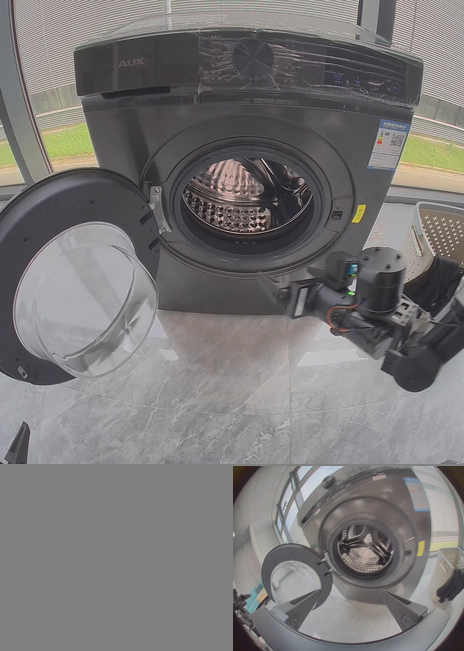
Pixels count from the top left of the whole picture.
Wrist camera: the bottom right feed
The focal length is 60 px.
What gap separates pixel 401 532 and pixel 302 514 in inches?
17.34

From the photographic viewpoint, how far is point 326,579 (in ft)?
1.144

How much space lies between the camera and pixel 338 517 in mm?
208

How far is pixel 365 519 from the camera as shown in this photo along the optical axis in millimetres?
179

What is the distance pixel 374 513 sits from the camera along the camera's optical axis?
0.518 feet

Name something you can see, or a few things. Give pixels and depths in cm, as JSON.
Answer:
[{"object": "drum", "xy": [364, 555], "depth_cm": 55.6}]

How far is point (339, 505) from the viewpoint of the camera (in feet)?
0.573

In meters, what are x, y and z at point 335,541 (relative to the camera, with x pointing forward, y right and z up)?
(0.290, -0.062, 0.079)

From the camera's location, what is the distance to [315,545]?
33.8 centimetres

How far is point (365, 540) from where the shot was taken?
50.3 centimetres

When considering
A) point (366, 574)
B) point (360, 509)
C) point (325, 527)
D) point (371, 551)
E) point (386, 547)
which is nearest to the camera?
point (360, 509)

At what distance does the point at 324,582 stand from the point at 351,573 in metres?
0.175

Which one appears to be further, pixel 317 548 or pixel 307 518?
pixel 317 548

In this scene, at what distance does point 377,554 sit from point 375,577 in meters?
0.272

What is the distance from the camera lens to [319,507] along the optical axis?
19.7cm

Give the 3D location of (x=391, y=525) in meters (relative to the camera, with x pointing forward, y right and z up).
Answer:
(0.157, 0.133, 0.099)

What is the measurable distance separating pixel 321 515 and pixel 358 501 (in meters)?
0.158

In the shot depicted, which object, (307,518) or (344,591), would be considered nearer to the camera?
(307,518)
